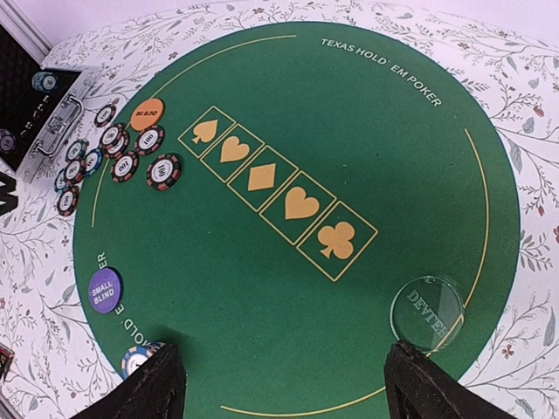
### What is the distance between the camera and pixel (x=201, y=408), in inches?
8.2

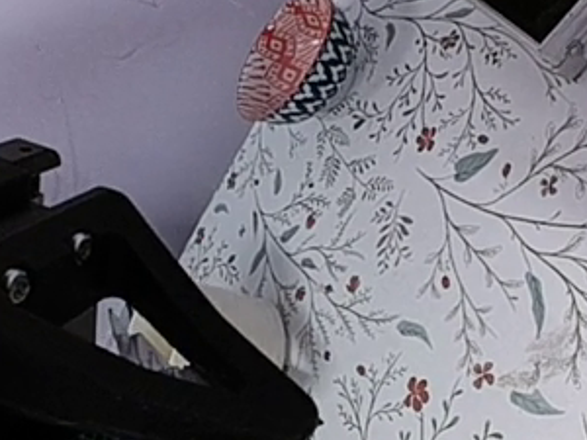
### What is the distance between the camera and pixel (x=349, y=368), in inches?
16.0

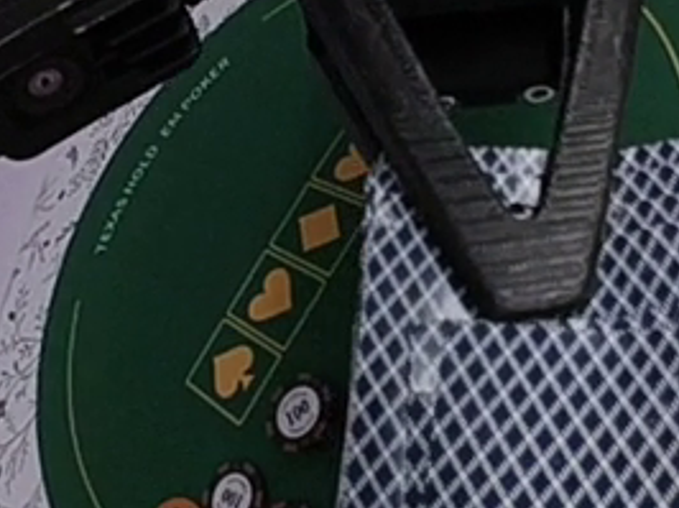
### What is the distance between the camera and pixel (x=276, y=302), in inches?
18.4

